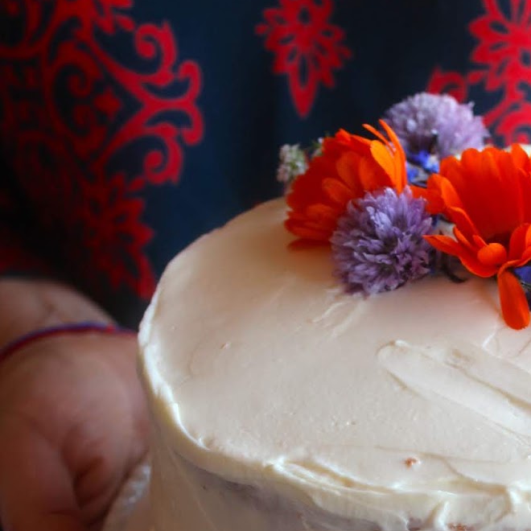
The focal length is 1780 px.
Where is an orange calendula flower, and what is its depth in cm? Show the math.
Position in the image: (501, 216)
Endpoints: (484, 149), (527, 325)
Size in the image = √((527 - 484)² + (325 - 149)²) = 181 px
True size ≈ 5.6 cm
Distance from the camera = focal length · true size / size in the image = 1780 · 5.6 / 181 = 55.1 cm
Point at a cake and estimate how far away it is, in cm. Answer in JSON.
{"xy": [454, 488], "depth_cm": 50.6}
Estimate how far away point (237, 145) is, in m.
0.678
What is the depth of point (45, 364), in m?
0.674
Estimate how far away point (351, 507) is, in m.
0.509
